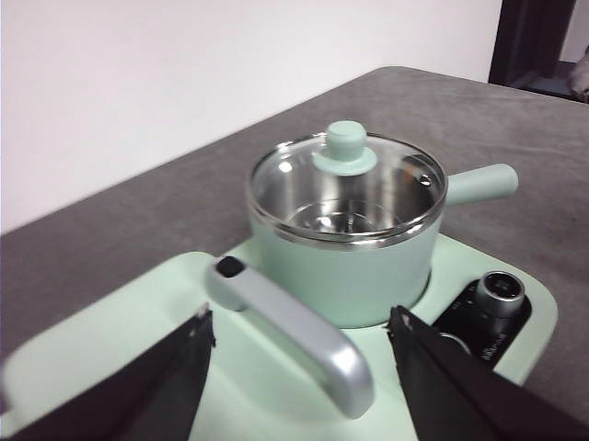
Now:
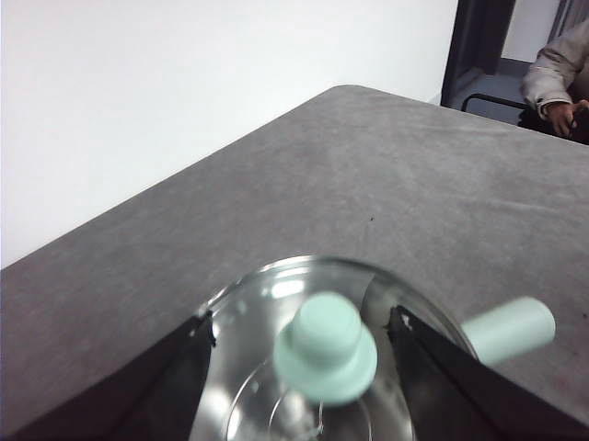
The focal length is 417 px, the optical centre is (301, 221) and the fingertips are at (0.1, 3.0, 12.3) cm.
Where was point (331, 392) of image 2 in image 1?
[347, 170]
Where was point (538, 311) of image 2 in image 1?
[506, 171]
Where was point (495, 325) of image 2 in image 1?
[469, 177]
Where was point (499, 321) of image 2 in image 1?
[473, 175]
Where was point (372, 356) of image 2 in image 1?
[374, 160]
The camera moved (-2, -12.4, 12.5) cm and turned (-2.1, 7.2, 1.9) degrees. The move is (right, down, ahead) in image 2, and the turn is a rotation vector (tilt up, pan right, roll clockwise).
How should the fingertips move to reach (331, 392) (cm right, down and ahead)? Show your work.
In image 1: (347, 170)
Lens distortion: small
Corrected for the turn = (347, 170) rotated by (2.1, -7.2, -1.9) degrees = (293, 154)
Disparity in y = 154 - 392 = -238 px
Pixels from centre = 154 - 221 = -67 px
Depth = (focal length × move down - pixels from centre × move ahead) / disparity = (417 × (-12.4) - (-67) × 12.5) / (-238) = (-5170.8 - (-837.5)) / (-238) = -4333.3 / (-238) = 18.2 cm
Right of the camera = (x - centre x) × depth / focal length = (331 - 301) × 18.2 / 417 = 1.3 cm
Down from the camera = (y - centre y) × depth / focal length = (392 - 221) × 18.2 / 417 = 7.5 cm
From the fingertips = (right, down, depth) - fingertips = (1.3, 7.5, 18.2) - (0.1, 3.0, 12.3) = (1.2, 4.5, 5.9) cm
Between the fingers? no
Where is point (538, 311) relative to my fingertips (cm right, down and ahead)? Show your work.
In image 1: (506, 171)
Lens distortion: small
Corrected for the turn = (506, 171) rotated by (2.1, -7.2, -1.9) degrees = (443, 153)
Disparity in y = 153 - 311 = -158 px
Pixels from centre = 153 - 221 = -68 px
Depth = (focal length × move down - pixels from centre × move ahead) / disparity = (417 × (-12.4) - (-68) × 12.5) / (-158) = (-5170.8 - (-850)) / (-158) = -4320.8 / (-158) = 27.3 cm
Right of the camera = (x - centre x) × depth / focal length = (538 - 301) × 27.3 / 417 = 15.5 cm
Down from the camera = (y - centre y) × depth / focal length = (311 - 221) × 27.3 / 417 = 5.9 cm
From the fingertips = (right, down, depth) - fingertips = (15.5, 5.9, 27.3) - (0.1, 3.0, 12.3) = (15.4, 2.9, 15.0) cm
Between the fingers? no
